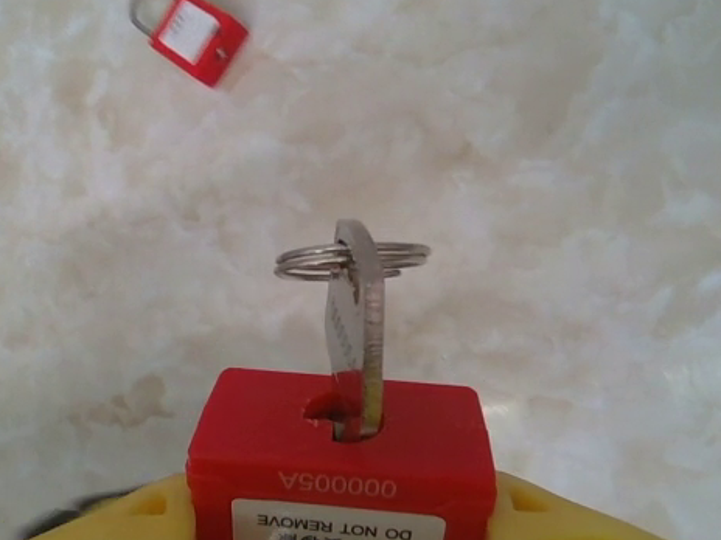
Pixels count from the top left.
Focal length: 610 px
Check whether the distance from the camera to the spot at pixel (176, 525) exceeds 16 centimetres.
No
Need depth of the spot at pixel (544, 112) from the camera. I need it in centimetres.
That's 27.8 centimetres.
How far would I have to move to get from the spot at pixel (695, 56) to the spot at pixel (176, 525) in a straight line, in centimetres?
That's roughly 27.1 centimetres.
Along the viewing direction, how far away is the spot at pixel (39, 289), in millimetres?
381 millimetres or so.
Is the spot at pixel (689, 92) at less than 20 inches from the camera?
Yes
